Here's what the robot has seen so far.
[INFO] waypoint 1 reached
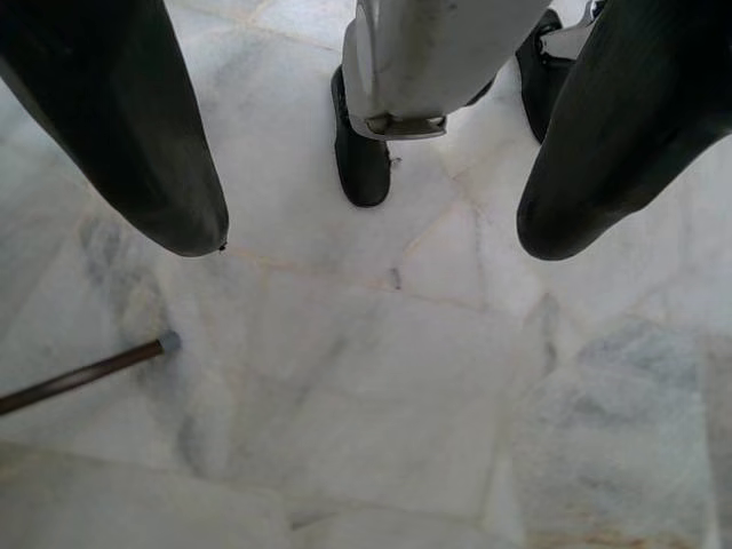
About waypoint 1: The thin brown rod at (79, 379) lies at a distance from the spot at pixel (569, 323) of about 676 mm.
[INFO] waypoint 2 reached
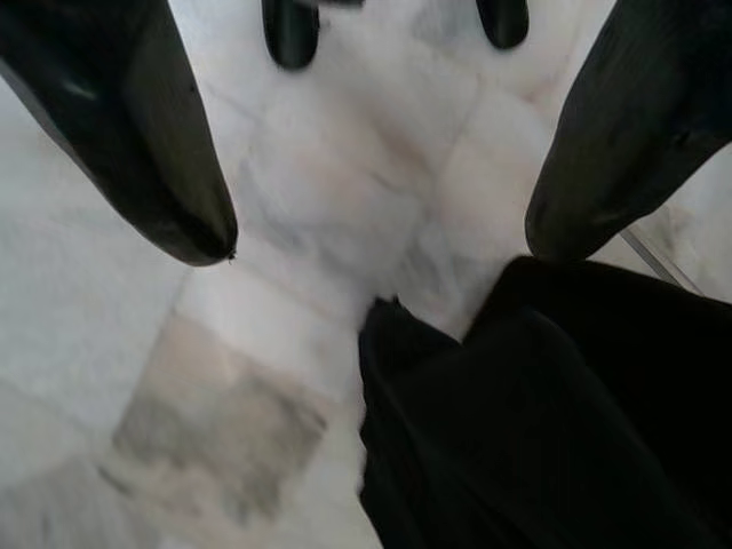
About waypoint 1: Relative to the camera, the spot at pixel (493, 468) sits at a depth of 664 mm.
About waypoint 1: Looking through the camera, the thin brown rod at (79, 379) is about 581 mm away.
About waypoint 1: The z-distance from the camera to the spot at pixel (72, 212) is 623 mm.
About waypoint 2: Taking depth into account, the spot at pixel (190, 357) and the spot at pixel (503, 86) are 640 mm apart.
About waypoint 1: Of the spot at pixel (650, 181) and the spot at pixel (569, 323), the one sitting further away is the spot at pixel (569, 323).
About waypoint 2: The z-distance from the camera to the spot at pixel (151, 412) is 717 mm.
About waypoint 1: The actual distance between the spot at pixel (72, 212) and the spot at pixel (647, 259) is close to 825 mm.
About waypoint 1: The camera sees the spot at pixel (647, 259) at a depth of 663 mm.
